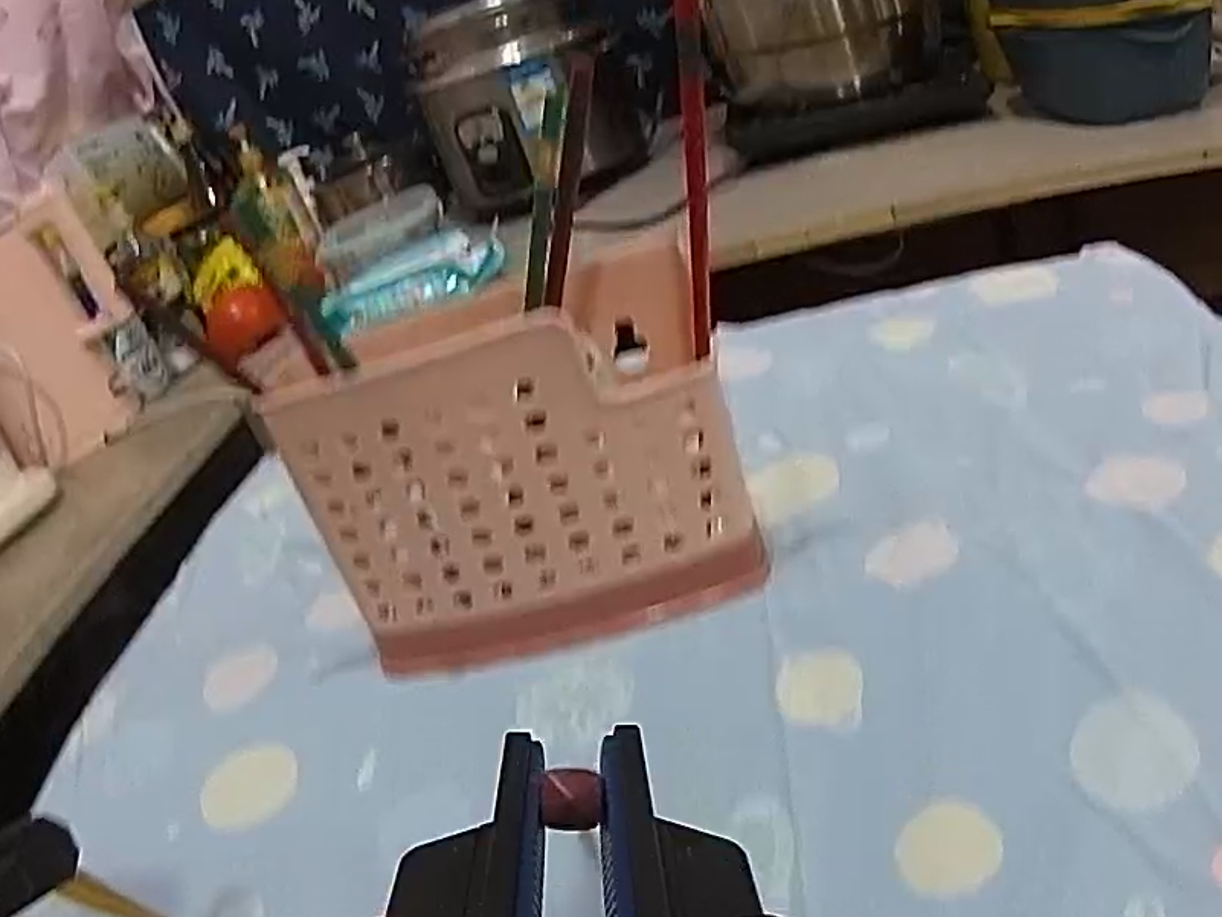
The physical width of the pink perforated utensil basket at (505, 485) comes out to 17.9 cm.
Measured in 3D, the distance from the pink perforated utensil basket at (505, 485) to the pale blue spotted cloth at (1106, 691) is 24.4 cm.
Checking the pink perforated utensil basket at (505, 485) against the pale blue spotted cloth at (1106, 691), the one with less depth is the pale blue spotted cloth.
